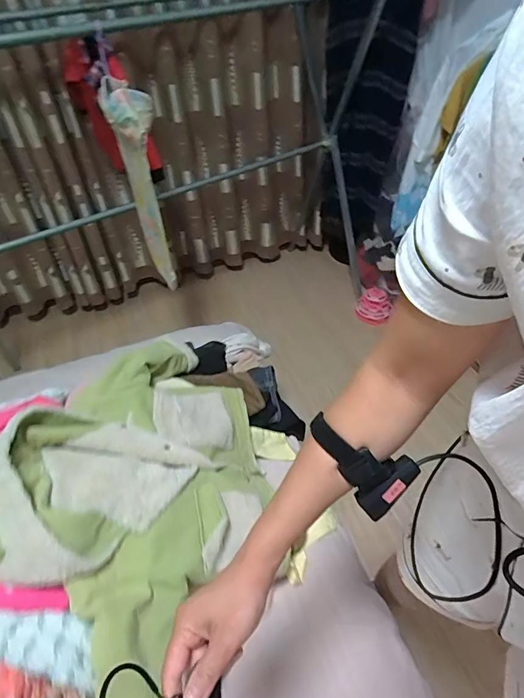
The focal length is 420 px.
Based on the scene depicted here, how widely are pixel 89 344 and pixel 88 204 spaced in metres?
0.697

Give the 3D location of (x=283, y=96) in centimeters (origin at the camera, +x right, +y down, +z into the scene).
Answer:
(11.0, -128.5, 213.2)

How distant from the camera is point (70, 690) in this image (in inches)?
20.15

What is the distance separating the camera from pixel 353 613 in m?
0.733

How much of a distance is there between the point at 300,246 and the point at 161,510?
6.817 ft

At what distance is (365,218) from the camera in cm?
205.3

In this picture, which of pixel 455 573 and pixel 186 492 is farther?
pixel 186 492

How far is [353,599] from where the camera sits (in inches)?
29.59

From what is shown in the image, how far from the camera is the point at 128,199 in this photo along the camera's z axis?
1.920 meters

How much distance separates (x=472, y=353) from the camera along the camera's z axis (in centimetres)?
34.1

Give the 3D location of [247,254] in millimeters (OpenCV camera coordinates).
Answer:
(-81, -530, 2360)

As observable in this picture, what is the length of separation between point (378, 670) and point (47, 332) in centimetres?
191.0

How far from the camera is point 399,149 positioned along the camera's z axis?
6.271ft

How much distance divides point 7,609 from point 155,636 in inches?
7.36

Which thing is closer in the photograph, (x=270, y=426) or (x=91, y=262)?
(x=270, y=426)

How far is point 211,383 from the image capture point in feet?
3.054

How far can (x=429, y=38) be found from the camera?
1.662 metres

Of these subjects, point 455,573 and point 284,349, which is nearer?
point 455,573

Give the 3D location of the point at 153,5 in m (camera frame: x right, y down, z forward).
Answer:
(-0.388, -1.226, 1.496)

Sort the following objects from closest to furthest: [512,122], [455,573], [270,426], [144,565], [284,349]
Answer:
[512,122]
[455,573]
[144,565]
[270,426]
[284,349]

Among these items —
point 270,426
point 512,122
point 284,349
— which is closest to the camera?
point 512,122

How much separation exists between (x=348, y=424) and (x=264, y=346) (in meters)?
0.901

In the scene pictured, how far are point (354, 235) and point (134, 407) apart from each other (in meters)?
1.671
